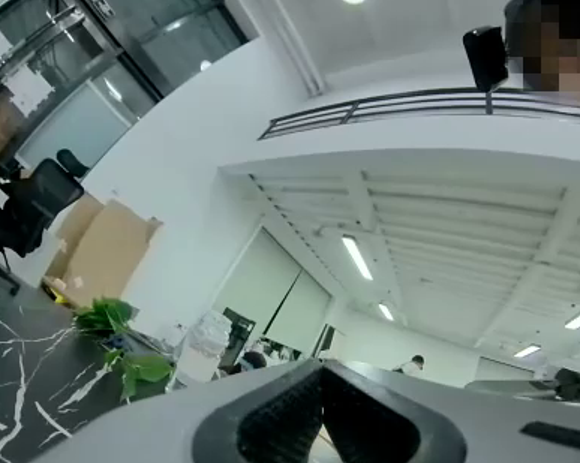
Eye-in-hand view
Q: Along the viewing direction, how far away is the spot at pixel column 516, row 274? Round it.
A: Roughly 6 feet.
Q: At what distance from the camera does the spot at pixel column 141, row 306 appear? Round it.
A: The camera is 9 feet from the spot at pixel column 141, row 306.
Q: distance camera the spot at pixel column 155, row 72
Round it.
A: Its depth is about 9 feet.
Q: which one is more distant the spot at pixel column 508, row 122 or the spot at pixel column 189, row 206
A: The spot at pixel column 189, row 206 is deeper.
Q: Can you see whether the spot at pixel column 176, row 292 or the spot at pixel column 466, row 379 is farther from the camera?
A: That would be the spot at pixel column 466, row 379.
Q: How much is the distance from the spot at pixel column 141, row 306 to the spot at pixel column 466, row 379? Round it.
A: Around 24 feet, point to point.
Q: Length of the straight line joining the spot at pixel column 155, row 72 and the spot at pixel column 189, row 206? Round it.
A: Estimated: 6 feet.
